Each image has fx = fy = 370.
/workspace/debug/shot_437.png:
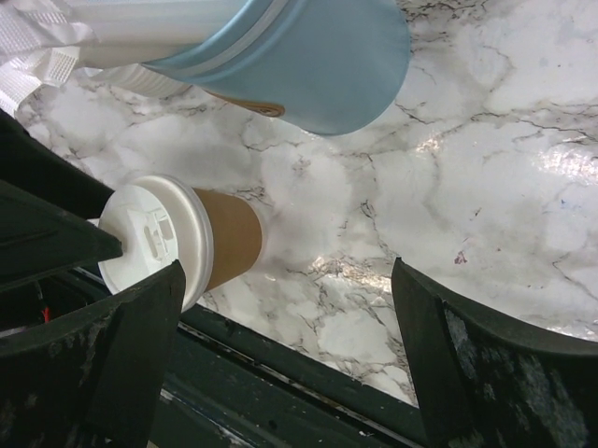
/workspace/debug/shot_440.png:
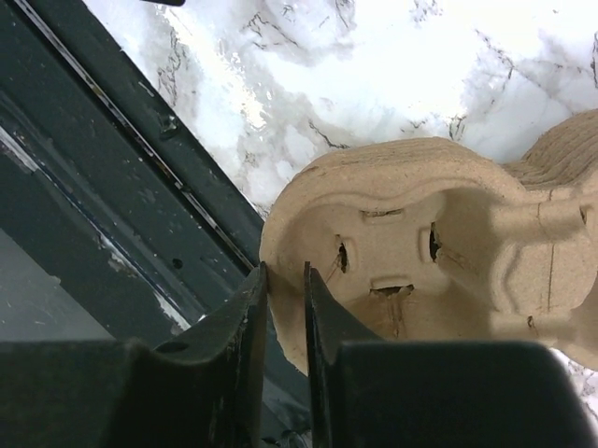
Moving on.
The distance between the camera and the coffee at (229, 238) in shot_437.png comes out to 23.5 centimeters.
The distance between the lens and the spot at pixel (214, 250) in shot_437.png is 21.9 centimeters.
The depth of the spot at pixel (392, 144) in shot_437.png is 24.9 centimeters.
